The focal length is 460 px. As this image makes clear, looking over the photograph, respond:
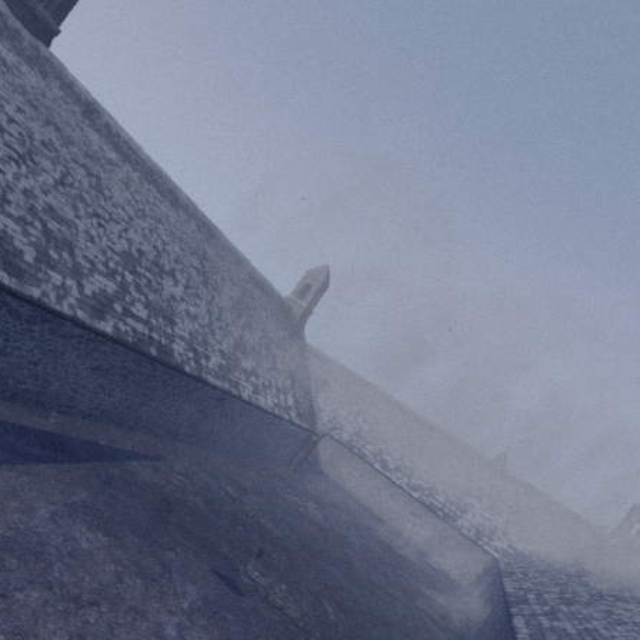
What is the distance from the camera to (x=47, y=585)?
664 centimetres

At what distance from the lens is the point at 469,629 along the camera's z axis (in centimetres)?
2157

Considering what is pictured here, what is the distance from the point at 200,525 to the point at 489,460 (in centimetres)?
3402

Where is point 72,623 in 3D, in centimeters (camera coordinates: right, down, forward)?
(-377, 463, 627)

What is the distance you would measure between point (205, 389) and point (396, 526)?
23.6 metres

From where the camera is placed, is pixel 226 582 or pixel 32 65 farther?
pixel 32 65

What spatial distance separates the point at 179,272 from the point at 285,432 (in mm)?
12212

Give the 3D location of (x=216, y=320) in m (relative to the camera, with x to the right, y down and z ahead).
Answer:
(-4.76, 0.11, 20.37)

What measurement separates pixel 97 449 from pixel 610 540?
1535 inches

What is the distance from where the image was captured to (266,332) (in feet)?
86.1

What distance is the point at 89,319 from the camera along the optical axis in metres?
12.4

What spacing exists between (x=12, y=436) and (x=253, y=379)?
13.1 m

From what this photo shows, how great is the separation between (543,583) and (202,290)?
19.5 meters

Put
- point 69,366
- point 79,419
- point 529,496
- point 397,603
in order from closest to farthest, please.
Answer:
point 69,366
point 79,419
point 397,603
point 529,496

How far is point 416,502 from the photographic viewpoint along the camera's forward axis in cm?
3515

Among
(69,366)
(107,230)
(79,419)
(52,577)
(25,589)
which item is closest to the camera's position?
(25,589)

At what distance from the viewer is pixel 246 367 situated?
22.1m

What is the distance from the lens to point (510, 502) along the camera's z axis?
37.0m

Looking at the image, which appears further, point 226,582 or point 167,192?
point 167,192

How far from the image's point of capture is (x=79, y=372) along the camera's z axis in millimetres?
12977

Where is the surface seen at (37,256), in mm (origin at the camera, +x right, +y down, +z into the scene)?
(-7359, -1621, 11363)

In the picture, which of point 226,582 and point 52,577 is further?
point 226,582

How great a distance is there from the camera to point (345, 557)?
1891 centimetres
